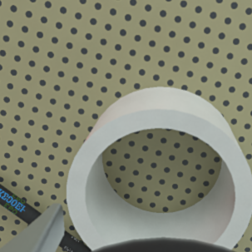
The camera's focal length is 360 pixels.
**Question:** Determine whether point x=240, y=176 or the pen located at x=22, y=210 is closer to the camera.
[1] point x=240, y=176 [2] the pen located at x=22, y=210
**Answer:** [1] point x=240, y=176

**Question:** What is the depth value of point x=195, y=87?
[1] 45.0 centimetres [2] 21.1 centimetres
**Answer:** [2] 21.1 centimetres

**Question:** how far away is point x=80, y=233 from the camera in this shot
[1] 41.2 centimetres [2] 19.4 centimetres [3] 9.2 centimetres
**Answer:** [2] 19.4 centimetres

